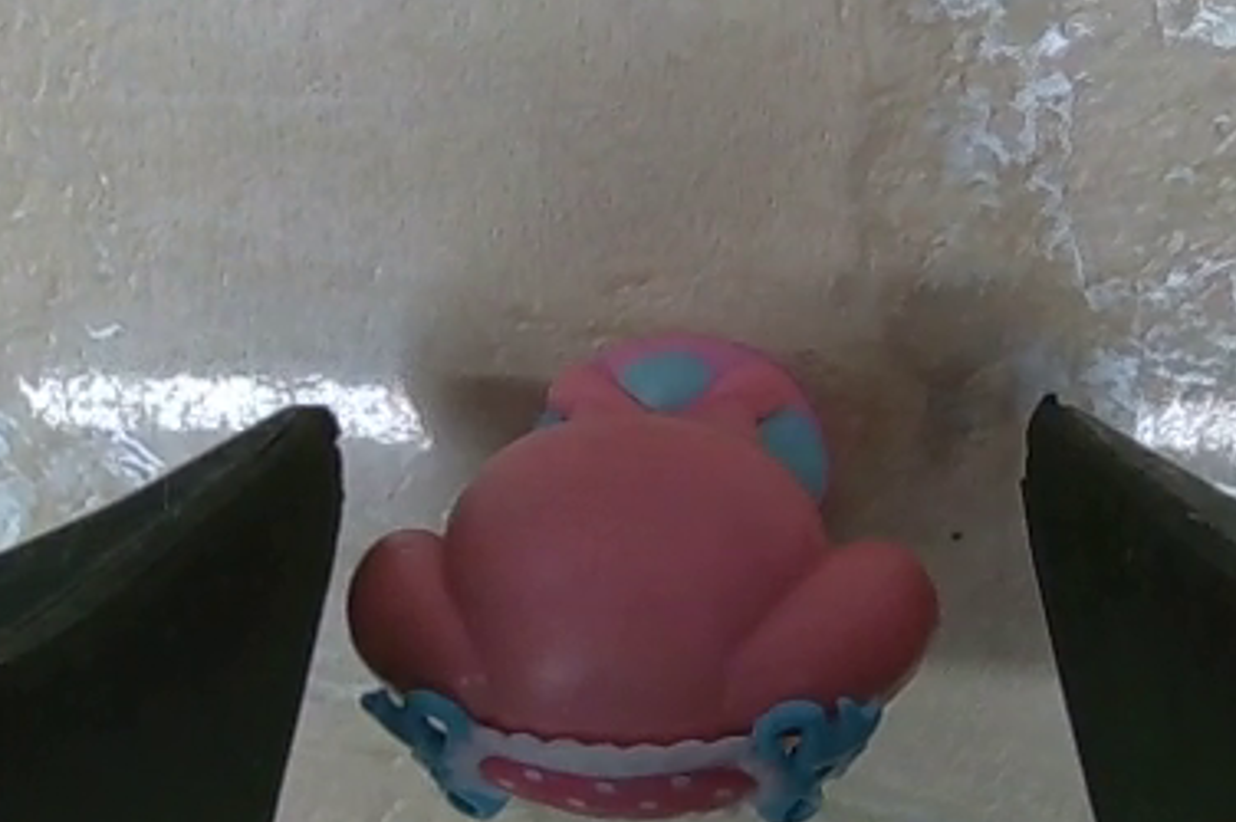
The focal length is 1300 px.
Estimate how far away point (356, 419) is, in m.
0.170
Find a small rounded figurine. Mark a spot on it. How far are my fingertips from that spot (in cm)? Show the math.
Where the fingertips would meet: at (678, 436), depth ≈ 14.9 cm
Small rounded figurine: at (632, 636), depth ≈ 12.3 cm
Forward = object depth - fingertip depth = 12.3 - 14.9 = -2.6 cm
Right of the fingertips ≈ -0.4 cm
Down from the fingertips ≈ 1.6 cm
Distance = √(forward² + right² + down²) = √((-2.6)² + (-0.4)² + 1.6²) = 3.1 cm
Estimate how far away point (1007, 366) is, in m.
0.159
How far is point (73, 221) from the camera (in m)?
0.169
